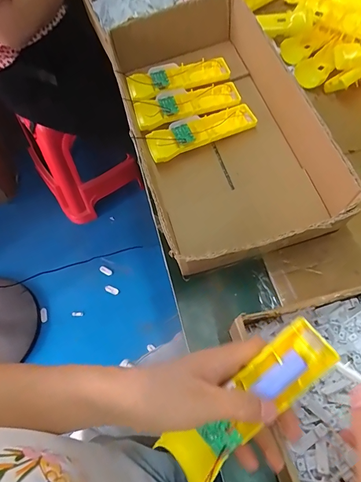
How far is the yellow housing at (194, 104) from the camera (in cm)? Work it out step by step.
Opposite edges: (136, 118), (239, 94)
Real size ≈ 16.9 cm
Apparent size = √((239 - 136)² + (118 - 94)²) = 106 px
Focal length ≈ 340 px
Depth = focal length × real size / apparent size = 340 × 16.9 / 106 = 54.2 cm
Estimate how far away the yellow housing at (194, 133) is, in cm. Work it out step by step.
Opposite edges: (149, 150), (251, 110)
Real size ≈ 16.7 cm
Apparent size = √((251 - 149)² + (150 - 110)²) = 110 px
Depth = focal length × real size / apparent size = 340 × 16.7 / 110 = 51.6 cm
